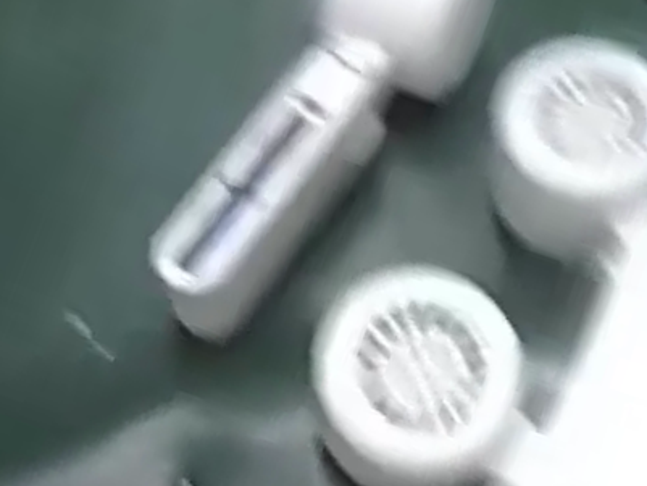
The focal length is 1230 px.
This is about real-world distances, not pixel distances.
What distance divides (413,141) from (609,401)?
0.495 ft

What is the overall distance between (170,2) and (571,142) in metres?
0.183

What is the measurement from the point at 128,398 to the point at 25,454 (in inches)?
1.42

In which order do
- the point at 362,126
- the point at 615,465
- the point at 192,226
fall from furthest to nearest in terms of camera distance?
the point at 362,126
the point at 192,226
the point at 615,465

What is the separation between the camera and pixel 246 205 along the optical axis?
393 millimetres

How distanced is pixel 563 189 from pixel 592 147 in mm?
16

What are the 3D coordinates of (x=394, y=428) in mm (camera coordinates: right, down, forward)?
(20, 51, 338)

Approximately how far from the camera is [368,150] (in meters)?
0.433

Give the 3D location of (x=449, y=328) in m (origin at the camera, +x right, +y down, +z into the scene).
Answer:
(0.035, 0.024, 0.344)

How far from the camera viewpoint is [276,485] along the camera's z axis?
38.4 centimetres

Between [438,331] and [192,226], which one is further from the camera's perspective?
[192,226]

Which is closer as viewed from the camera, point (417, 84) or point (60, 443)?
point (60, 443)

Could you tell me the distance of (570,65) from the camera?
0.392 metres

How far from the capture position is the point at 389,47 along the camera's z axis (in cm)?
42.4

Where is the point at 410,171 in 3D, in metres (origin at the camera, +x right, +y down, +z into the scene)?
(0.032, -0.026, 0.446)

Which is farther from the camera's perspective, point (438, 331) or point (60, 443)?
point (60, 443)

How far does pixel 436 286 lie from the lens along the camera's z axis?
1.141 feet

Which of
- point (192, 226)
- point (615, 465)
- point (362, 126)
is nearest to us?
point (615, 465)

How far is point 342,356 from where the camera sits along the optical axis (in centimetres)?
34.2

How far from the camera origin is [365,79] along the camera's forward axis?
0.414 meters

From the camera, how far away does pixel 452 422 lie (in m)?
0.340

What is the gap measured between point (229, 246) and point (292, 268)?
4.4cm
